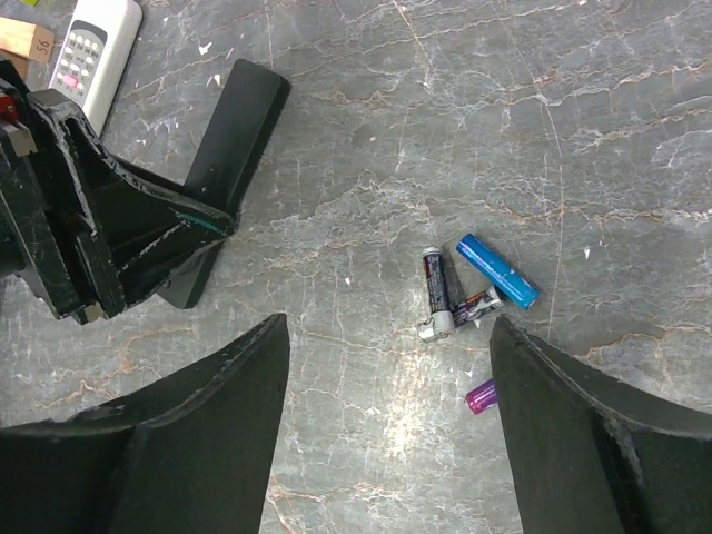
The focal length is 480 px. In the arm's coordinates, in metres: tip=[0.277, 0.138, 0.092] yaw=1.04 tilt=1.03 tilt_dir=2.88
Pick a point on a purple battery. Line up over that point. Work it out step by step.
Purple battery: pixel (481, 395)
Going straight down, the gripper lands at: (456, 318)
Offset right in the picture ≈ 0.009 m
Offset up in the picture ≈ -0.034 m
Picture right, in the arm's axes = (cos(yaw), sin(yaw)) = (cos(1.04), sin(1.04)) = (0.506, 0.862)
Picture up, in the arm's axes = (-sin(yaw), cos(yaw)) = (-0.862, 0.506)
Move = offset right × picture right + offset up × picture up = 0.009 × (0.506, 0.862) + (-0.034) × (-0.862, 0.506) = (0.034, -0.009) m
Target = tip + move = (0.277, 0.138) + (0.034, -0.009) = (0.311, 0.129) m
Length of the move = √(0.034² + (-0.009)²) = 0.035 m
Lined up already (within 0.02 m)? 0.035 ≥ 0.02, so no
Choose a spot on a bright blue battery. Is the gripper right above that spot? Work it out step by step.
Bright blue battery: pixel (496, 270)
Going straight down, the gripper lands at: (456, 318)
Offset right in the picture ≈ 0.018 m
Offset up in the picture ≈ 0.021 m
Picture right, in the arm's axes = (cos(yaw), sin(yaw)) = (cos(1.04), sin(1.04)) = (0.506, 0.862)
Picture up, in the arm's axes = (-sin(yaw), cos(yaw)) = (-0.862, 0.506)
Move = offset right × picture right + offset up × picture up = 0.018 × (0.506, 0.862) + 0.021 × (-0.862, 0.506) = (-0.009, 0.026) m
Target = tip + move = (0.277, 0.138) + (-0.009, 0.026) = (0.268, 0.164) m
Length of the move = √((-0.009)² + 0.026²) = 0.028 m
Lined up (within 0.02 m)? 0.028 ≥ 0.02, so no
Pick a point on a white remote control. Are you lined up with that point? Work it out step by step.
White remote control: pixel (92, 50)
Going straight down, the gripper lands at: (456, 318)
Offset right in the picture ≈ -0.254 m
Offset up in the picture ≈ 0.181 m
Picture right, in the arm's axes = (cos(yaw), sin(yaw)) = (cos(1.04), sin(1.04)) = (0.506, 0.862)
Picture up, in the arm's axes = (-sin(yaw), cos(yaw)) = (-0.862, 0.506)
Move = offset right × picture right + offset up × picture up = -0.254 × (0.506, 0.862) + 0.181 × (-0.862, 0.506) = (-0.285, -0.127) m
Target = tip + move = (0.277, 0.138) + (-0.285, -0.127) = (-0.008, 0.011) m
Length of the move = √((-0.285)² + (-0.127)²) = 0.312 m
Lined up (within 0.02 m)? 0.312 ≥ 0.02, so no
